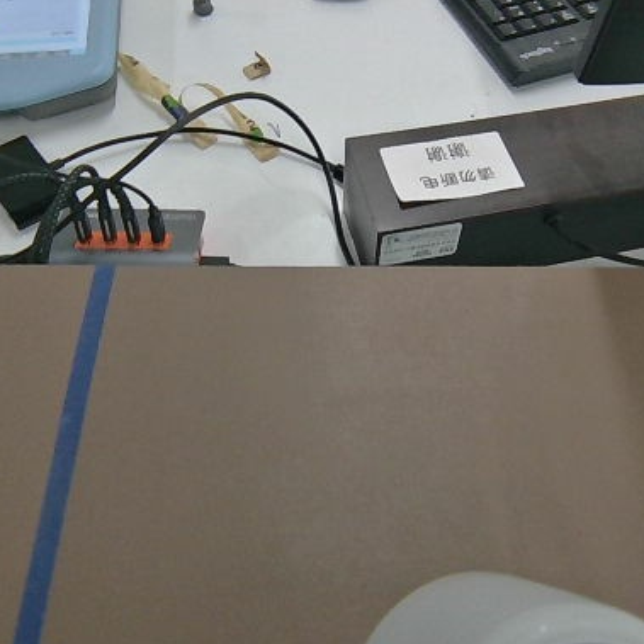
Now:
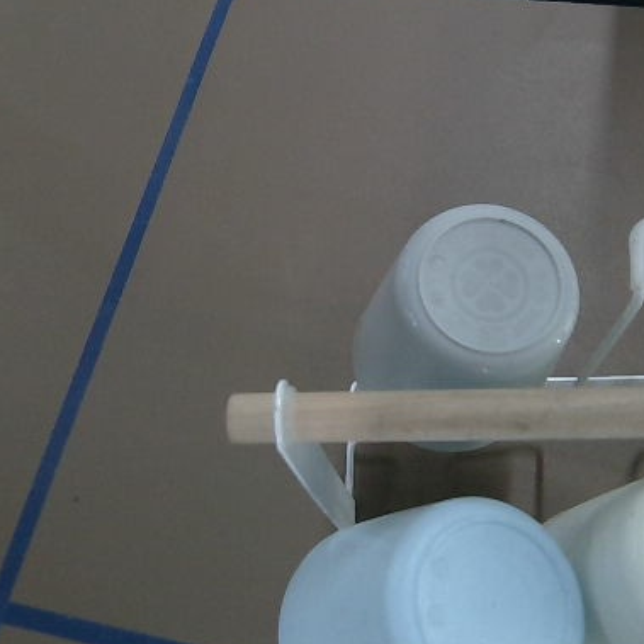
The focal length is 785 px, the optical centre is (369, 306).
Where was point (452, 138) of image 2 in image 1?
[451, 467]
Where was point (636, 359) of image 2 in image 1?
out of view
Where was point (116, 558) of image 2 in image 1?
out of view
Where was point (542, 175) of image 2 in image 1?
[579, 507]
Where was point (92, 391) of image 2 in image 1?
out of view
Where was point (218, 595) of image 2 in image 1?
out of view
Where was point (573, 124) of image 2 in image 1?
[593, 429]
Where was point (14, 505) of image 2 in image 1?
out of view
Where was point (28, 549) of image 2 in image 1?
out of view
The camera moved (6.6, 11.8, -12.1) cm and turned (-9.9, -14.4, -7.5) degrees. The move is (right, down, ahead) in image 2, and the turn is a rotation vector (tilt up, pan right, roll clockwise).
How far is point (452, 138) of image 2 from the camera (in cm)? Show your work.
In image 1: (451, 467)
Lens distortion: small
With the camera's turn undone = (451, 467) rotated by (9.9, 14.4, 7.5) degrees = (642, 357)
Disparity in y = 357 - 138 = 219 px
Pixels from centre = 357 - 306 = 51 px
Depth = (focal length * move down - pixels from centre * move ahead) / disparity = (785 * 11.8 - 51 * (-12.1)) / 219 = (9263 - (-617.1)) / 219 = 9880.1 / 219 = 45.1 cm
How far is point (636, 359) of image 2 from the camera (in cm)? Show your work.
In image 1: out of view, so can't triangulate
Estimated depth ~ 38.5 cm
